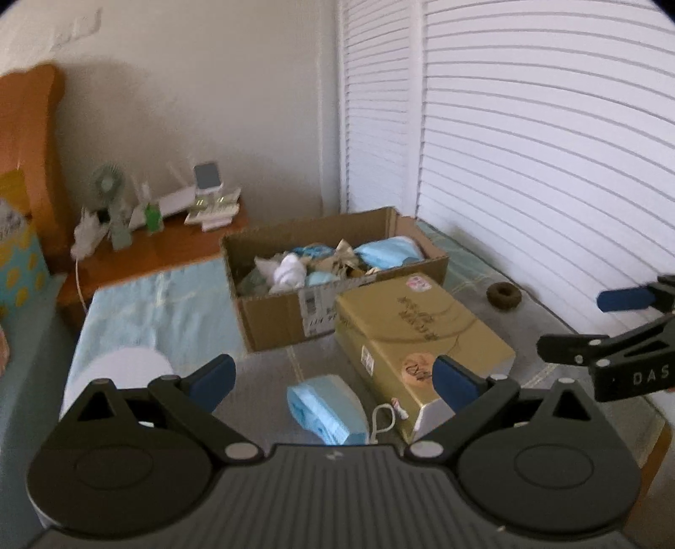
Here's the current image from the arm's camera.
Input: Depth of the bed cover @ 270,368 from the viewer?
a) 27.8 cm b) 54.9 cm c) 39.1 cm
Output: a)
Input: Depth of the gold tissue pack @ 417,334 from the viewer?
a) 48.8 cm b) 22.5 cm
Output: b)
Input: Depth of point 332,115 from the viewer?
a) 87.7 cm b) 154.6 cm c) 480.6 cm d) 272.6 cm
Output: a)
